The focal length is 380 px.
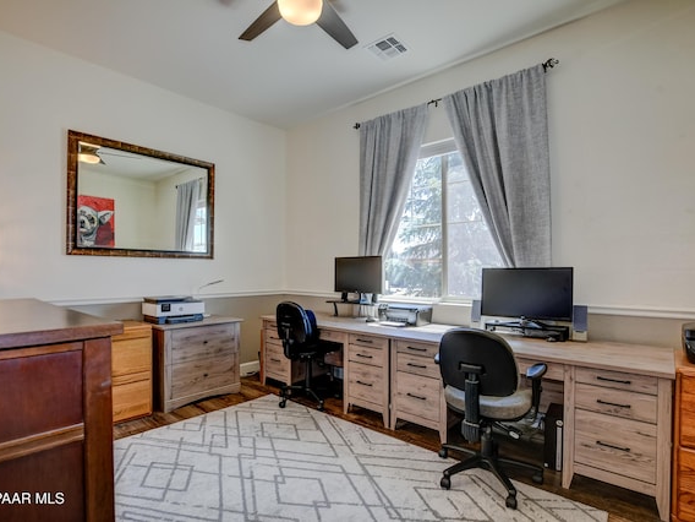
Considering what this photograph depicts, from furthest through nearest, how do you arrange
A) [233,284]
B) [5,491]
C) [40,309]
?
[233,284] > [40,309] > [5,491]

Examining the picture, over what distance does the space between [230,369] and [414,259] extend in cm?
217

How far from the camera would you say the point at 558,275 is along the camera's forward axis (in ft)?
8.83

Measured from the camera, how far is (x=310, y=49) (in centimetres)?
315

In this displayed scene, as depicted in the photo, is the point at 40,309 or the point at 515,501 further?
the point at 515,501

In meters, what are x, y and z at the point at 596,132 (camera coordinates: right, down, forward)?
(1.78, -0.92, 2.76)

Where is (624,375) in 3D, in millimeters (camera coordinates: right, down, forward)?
(1505, 623, 2101)

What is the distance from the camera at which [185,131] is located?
4.01 metres

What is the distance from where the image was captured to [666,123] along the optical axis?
8.29 feet

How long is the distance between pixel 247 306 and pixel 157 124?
2.22m

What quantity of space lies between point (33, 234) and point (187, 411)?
1959 mm

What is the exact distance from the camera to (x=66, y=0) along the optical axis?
8.26 ft

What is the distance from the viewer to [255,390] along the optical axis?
3.95 m

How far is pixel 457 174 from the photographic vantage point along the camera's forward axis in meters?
3.50

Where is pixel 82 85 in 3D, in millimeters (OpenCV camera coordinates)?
(-2340, -1549, 3260)

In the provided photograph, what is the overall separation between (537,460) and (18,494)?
113 inches

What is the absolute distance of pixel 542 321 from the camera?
9.34ft

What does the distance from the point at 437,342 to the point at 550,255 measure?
1084mm

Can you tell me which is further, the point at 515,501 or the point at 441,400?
the point at 441,400

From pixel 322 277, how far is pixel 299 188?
1220 millimetres

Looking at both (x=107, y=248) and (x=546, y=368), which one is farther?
(x=107, y=248)

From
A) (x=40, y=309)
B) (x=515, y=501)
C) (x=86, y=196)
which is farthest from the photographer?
(x=86, y=196)

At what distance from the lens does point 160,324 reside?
340cm
